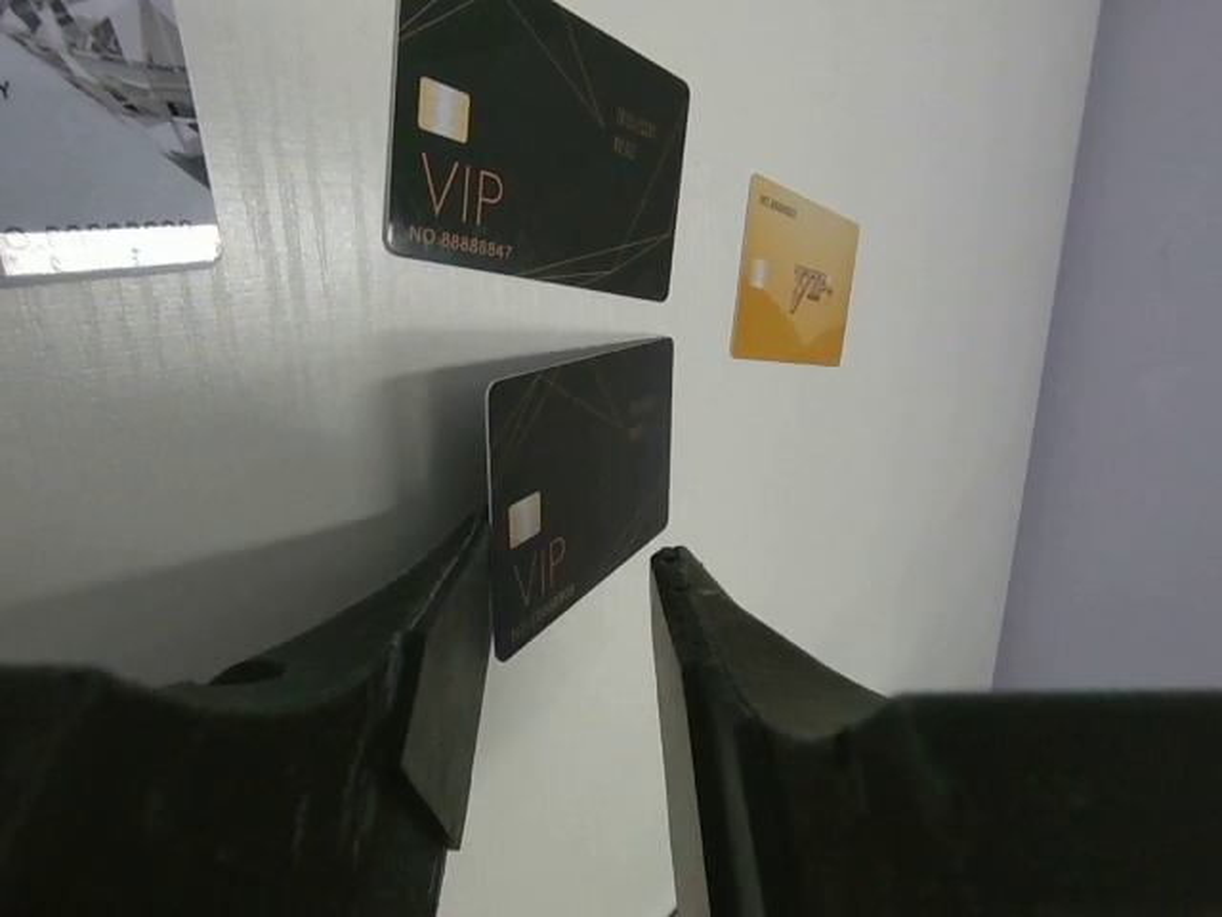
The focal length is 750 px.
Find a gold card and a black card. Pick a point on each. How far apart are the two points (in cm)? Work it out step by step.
Gold card: pixel (799, 249), depth ≈ 24.7 cm
Black card: pixel (537, 134), depth ≈ 14.8 cm
Difference in the image plane ≈ 7.6 cm
Depth difference = 24.7 − 14.8 = 9.9 cm
Straight-line distance = √(difference in the image plane² + depth difference²) = √(7.6² + 9.9²) = 12.5 cm
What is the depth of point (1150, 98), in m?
0.591
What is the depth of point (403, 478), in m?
0.138
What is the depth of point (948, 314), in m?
0.397
